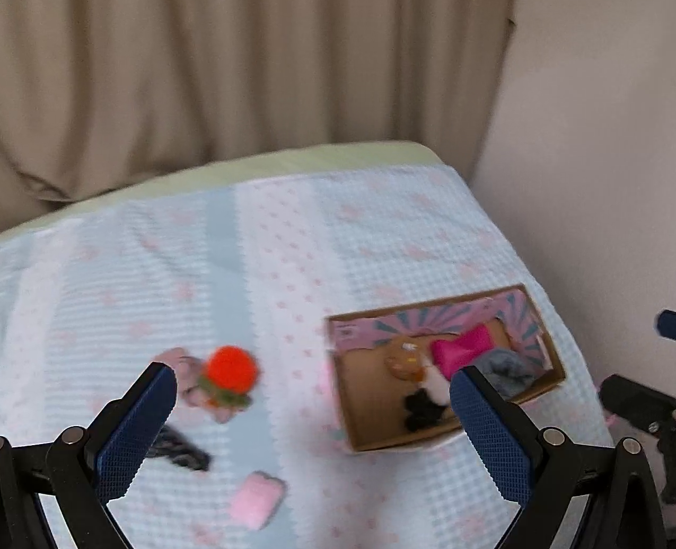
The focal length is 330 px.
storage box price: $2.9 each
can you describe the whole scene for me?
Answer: a bed with a light blue and white patterned cover sits by a beige curtain and a plain wall. an open cardboard box on the right holds several small soft items, while a few more, including a bright orange fluffy one and a pink one, lie on the left. two black grippers with blue pads reach in from the bottom.
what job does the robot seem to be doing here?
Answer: putting soft items in a box
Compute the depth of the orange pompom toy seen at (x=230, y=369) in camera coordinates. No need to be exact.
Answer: Roughly 439 mm from the viewpoint.
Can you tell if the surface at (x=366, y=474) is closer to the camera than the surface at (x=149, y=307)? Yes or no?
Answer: Yes
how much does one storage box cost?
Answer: $2.9
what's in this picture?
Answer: two grippers over a bed with a patterned cover, where a few small soft items lie loose and others sit in an open cardboard box.
